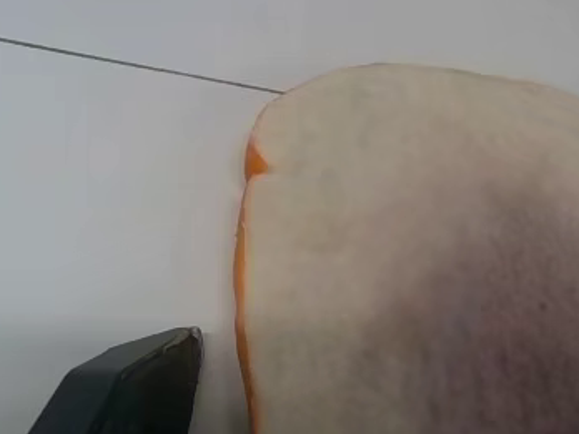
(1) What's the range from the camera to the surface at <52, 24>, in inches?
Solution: 5in
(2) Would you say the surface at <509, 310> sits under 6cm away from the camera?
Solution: No
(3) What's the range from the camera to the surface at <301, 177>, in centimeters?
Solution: 11cm
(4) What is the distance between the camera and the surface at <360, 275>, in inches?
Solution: 4in
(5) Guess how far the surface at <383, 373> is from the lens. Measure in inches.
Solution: 4in
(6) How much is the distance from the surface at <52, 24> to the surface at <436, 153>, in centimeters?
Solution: 8cm
